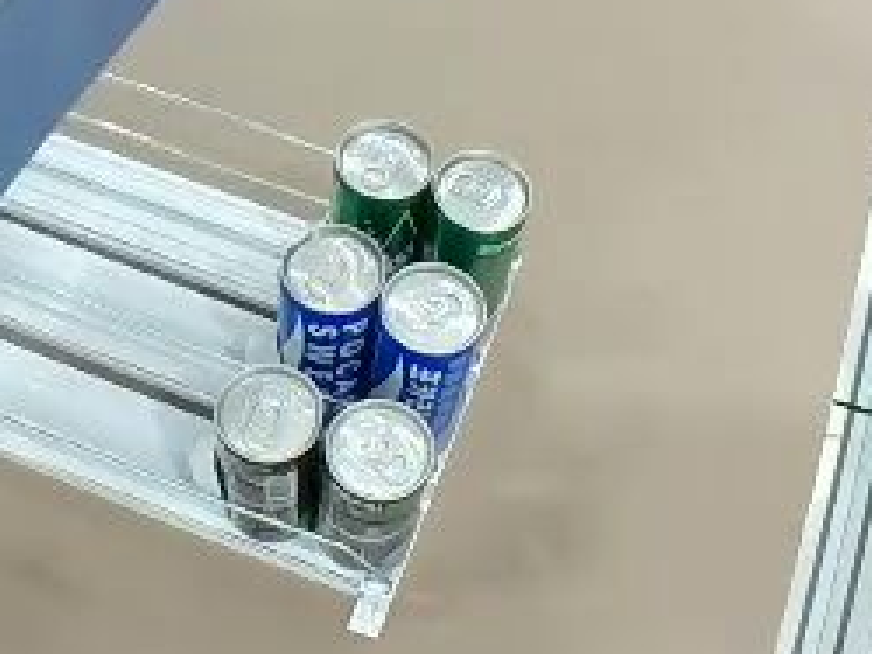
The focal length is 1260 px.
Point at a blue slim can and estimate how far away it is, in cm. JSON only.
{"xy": [432, 302], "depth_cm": 60.5}
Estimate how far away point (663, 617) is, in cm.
69.6
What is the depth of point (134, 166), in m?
0.789
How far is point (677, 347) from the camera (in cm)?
77.6
